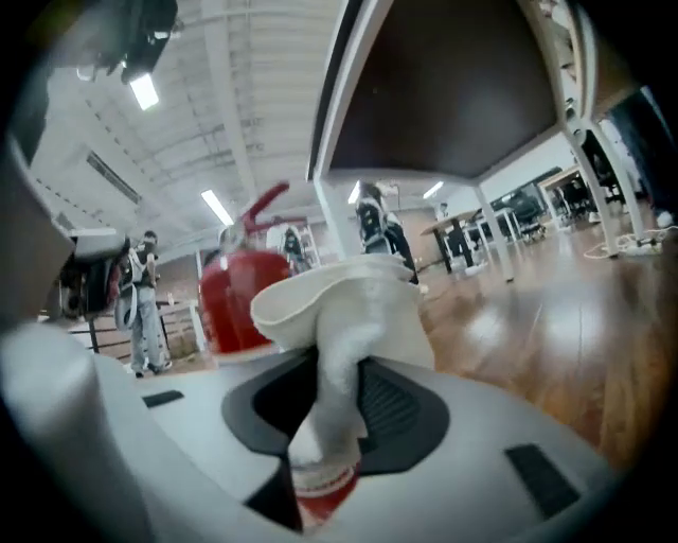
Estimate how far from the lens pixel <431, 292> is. About 1.40 m.
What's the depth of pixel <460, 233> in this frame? About 1.77 m.
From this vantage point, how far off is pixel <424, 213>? About 4.76 m.
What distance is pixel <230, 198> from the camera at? About 2.92 m.
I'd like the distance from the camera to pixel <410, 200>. About 4.41 m.
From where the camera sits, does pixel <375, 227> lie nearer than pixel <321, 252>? Yep.
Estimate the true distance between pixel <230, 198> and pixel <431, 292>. About 4.01 m.
